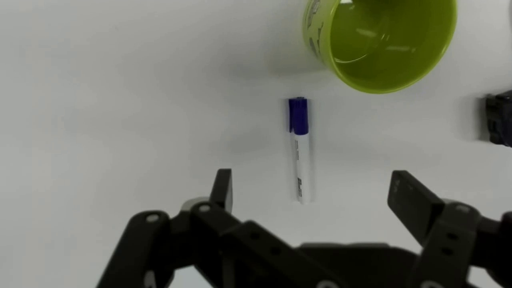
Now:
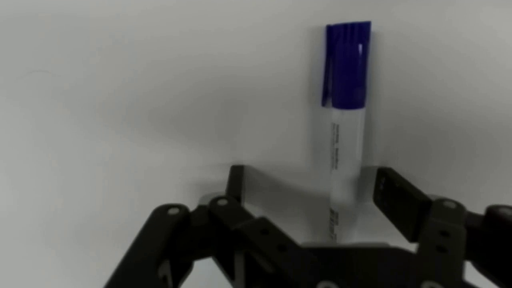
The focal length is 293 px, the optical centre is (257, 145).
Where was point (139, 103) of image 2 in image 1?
[203, 137]
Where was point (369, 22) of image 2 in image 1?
[306, 99]
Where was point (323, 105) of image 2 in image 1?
[290, 131]
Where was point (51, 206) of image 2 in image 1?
[156, 190]
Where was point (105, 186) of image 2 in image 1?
[185, 177]
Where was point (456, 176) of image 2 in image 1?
[355, 158]
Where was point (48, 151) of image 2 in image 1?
[156, 162]
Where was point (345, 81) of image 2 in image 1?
[298, 124]
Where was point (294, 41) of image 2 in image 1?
[275, 105]
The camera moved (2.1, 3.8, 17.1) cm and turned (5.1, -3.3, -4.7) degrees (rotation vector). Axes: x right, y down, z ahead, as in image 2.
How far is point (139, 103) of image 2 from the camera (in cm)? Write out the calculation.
Same point in image 1: (203, 137)
Lens distortion: small
With the camera's turn undone = (203, 137) rotated by (-5.1, 3.3, 4.7) degrees = (220, 159)
Disparity in x = 220 - 139 = 81 px
Pixels from centre = 220 - 257 = -37 px
Depth = (focal length × move right - pixels from centre × move ahead) / disparity = (293 × 2.1 - (-37) × 17.1) / 81 = (615.3 - (-632.7)) / 81 = 1248 / 81 = 15.4 cm
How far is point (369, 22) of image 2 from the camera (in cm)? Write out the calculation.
Same point in image 1: (306, 99)
Lens distortion: small
With the camera's turn undone = (306, 99) rotated by (-5.1, 3.3, 4.7) degrees = (326, 130)
Disparity in y = 130 - 22 = 108 px
Pixels from centre = 130 - 145 = -15 px
Depth = (focal length × move down - pixels from centre × move ahead) / disparity = (293 × 3.8 - (-15) × 17.1) / 108 = (1113.4 - (-256.5)) / 108 = 1369.9 / 108 = 12.7 cm
